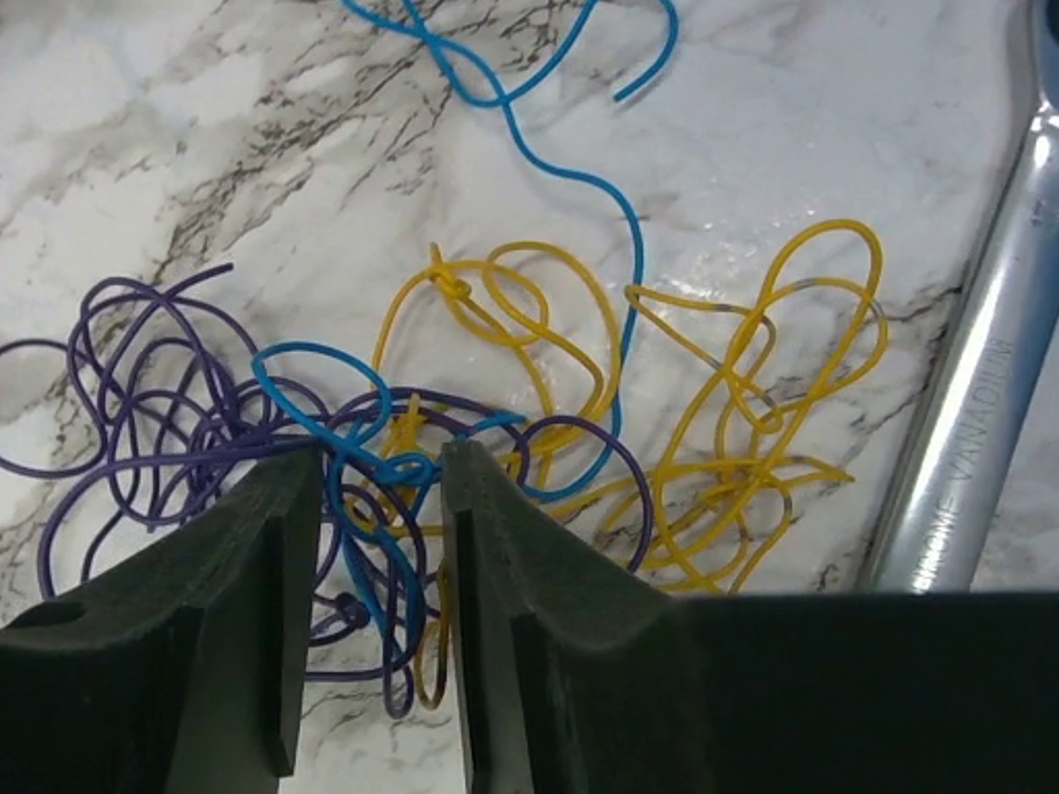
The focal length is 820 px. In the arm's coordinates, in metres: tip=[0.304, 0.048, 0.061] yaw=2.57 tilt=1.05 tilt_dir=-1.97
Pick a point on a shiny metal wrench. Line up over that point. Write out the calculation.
Shiny metal wrench: pixel (948, 480)
Spot straight below the gripper: (434, 466)
Gap right in the picture ≈ 0.106 m
Gap up in the picture ≈ -0.004 m
Picture right, in the arm's axes = (cos(yaw), sin(yaw)) = (cos(2.57), sin(2.57)) = (-0.841, 0.541)
Picture up, in the arm's axes = (-sin(yaw), cos(yaw)) = (-0.541, -0.841)
Move = gap right × picture right + gap up × picture up = 0.106 × (-0.841, 0.541) + (-0.004) × (-0.541, -0.841) = (-0.087, 0.061) m
Goal = tip + move = (0.304, 0.048) + (-0.087, 0.061) = (0.217, 0.109) m
Distance to move = √((-0.087)² + 0.061²) = 0.106 m
Lined up to begin with (within 0.02 m)? 0.106 ≥ 0.02, so no
